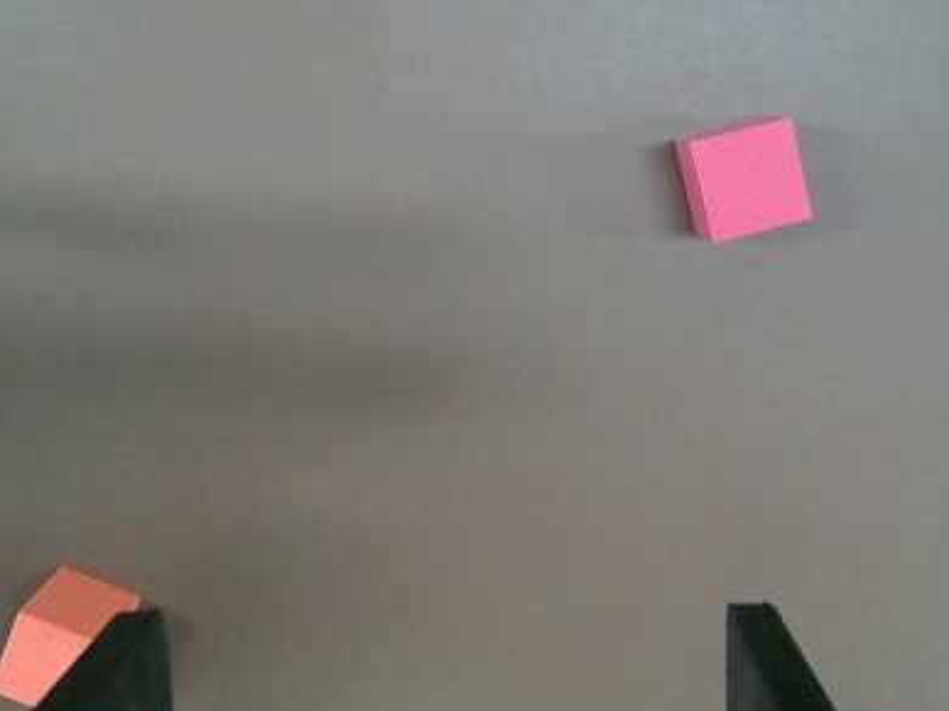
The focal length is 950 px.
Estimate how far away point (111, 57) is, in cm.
59.1
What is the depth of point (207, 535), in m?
0.653
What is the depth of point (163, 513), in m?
0.650
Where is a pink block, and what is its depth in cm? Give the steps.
Pixel: (744, 177)
Edges: (688, 192), (801, 167)
Size in pixels = √((801 - 688)² + (192 - 167)²) = 116 px
Real size ≈ 6.5 cm
Depth = focal length · real size / size in pixels = 950 · 6.5 / 116 = 53.2 cm
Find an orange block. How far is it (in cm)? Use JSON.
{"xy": [74, 606], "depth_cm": 62.8}
